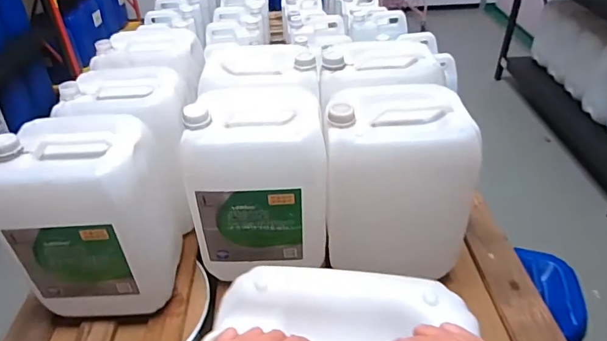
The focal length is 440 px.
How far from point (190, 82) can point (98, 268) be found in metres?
0.516

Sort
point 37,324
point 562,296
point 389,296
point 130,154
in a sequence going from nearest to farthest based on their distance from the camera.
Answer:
point 389,296 → point 130,154 → point 37,324 → point 562,296

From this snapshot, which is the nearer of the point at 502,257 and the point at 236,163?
the point at 236,163

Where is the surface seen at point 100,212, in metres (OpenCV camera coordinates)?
(-0.349, 0.072, 0.733)

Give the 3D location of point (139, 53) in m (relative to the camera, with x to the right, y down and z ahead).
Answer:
(-0.419, -0.298, 1.087)

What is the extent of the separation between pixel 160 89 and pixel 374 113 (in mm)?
473

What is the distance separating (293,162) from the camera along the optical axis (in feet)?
2.702

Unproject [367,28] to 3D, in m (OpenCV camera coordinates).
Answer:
(0.223, -0.500, 1.539)

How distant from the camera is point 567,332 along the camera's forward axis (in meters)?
1.332

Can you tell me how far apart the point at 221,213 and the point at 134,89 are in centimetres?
38.9

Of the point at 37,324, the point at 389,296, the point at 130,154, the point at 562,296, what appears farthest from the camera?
the point at 562,296

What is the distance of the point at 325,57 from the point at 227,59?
24.5cm

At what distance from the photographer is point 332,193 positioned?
2.820 ft

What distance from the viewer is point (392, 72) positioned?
39.43 inches

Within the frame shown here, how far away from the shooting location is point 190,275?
1046 millimetres

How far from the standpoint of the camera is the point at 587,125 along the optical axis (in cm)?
243.2

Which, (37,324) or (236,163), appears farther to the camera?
(37,324)

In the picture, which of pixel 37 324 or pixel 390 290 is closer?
pixel 390 290

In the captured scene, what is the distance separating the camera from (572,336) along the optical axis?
1.326m

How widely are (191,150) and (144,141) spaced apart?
14.2 centimetres

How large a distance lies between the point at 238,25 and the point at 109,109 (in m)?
0.779

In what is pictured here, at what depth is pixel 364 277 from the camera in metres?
0.452

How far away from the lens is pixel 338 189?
0.853 m
